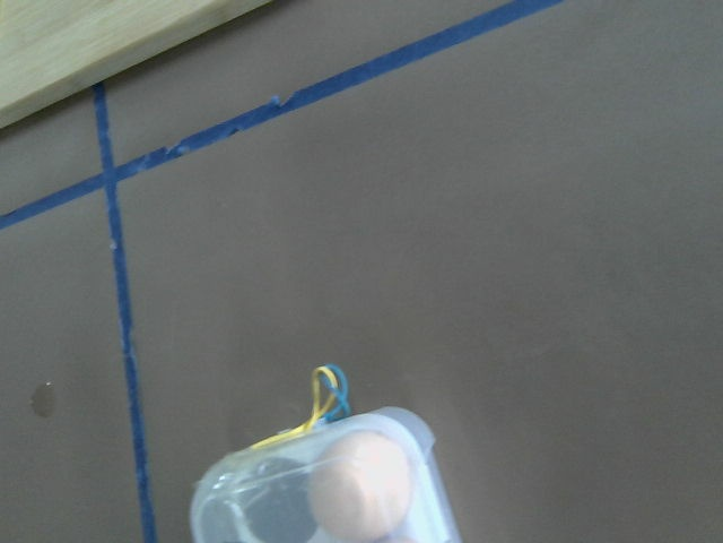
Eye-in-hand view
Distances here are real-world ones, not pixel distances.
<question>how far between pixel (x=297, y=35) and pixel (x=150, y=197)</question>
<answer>13.4 centimetres.</answer>
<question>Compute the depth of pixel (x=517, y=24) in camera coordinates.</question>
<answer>25.6 centimetres.</answer>
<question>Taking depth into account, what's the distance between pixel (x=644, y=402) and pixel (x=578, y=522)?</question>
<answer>6.0 centimetres.</answer>
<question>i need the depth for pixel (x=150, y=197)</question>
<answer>32.9 centimetres.</answer>
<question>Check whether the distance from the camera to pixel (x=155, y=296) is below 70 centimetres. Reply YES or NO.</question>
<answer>YES.</answer>
